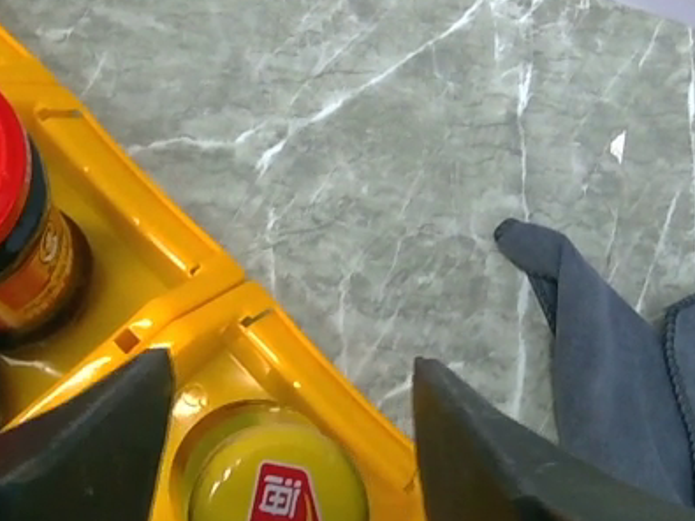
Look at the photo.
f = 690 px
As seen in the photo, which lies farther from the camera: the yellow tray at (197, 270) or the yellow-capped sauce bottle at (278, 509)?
yellow tray
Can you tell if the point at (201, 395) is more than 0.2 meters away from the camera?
yes
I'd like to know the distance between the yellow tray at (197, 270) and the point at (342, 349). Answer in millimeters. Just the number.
86
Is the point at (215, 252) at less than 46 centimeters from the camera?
yes
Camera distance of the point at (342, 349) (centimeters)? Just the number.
32.4
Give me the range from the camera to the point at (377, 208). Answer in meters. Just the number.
0.346
